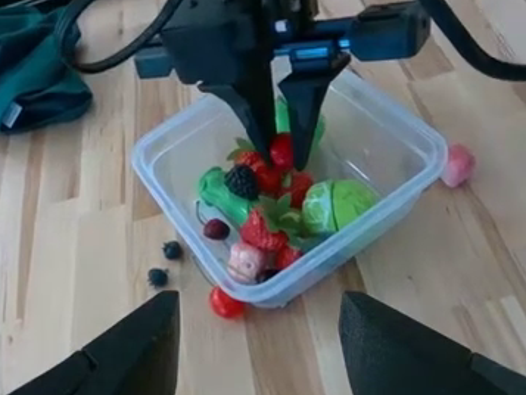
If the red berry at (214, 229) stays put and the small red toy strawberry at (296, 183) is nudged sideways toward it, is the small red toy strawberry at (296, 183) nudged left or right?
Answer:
left
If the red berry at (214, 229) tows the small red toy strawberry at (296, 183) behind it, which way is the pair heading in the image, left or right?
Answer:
left
